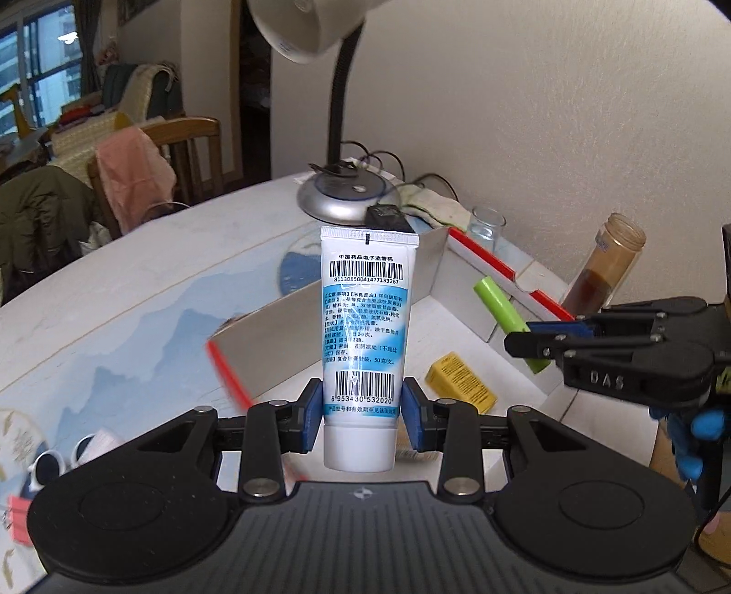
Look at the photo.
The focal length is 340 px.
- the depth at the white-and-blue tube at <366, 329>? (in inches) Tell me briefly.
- 5.5 inches from the camera.
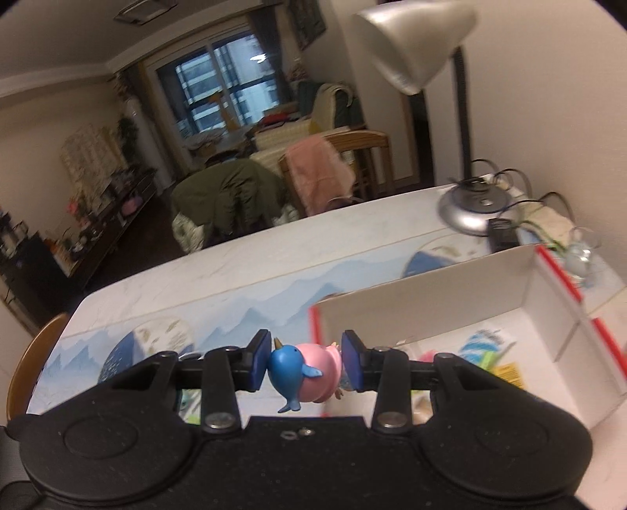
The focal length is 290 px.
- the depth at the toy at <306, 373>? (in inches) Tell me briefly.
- 4.9 inches from the camera.
